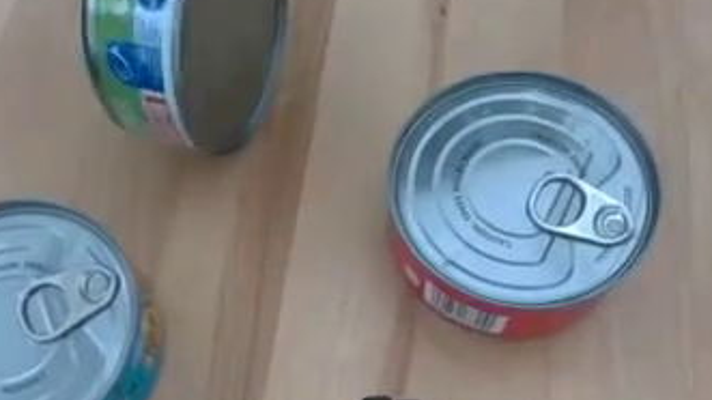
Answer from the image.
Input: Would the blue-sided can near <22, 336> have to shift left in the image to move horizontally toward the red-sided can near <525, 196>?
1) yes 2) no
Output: 2)
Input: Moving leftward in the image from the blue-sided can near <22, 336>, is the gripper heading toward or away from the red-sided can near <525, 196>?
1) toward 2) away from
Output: 2)
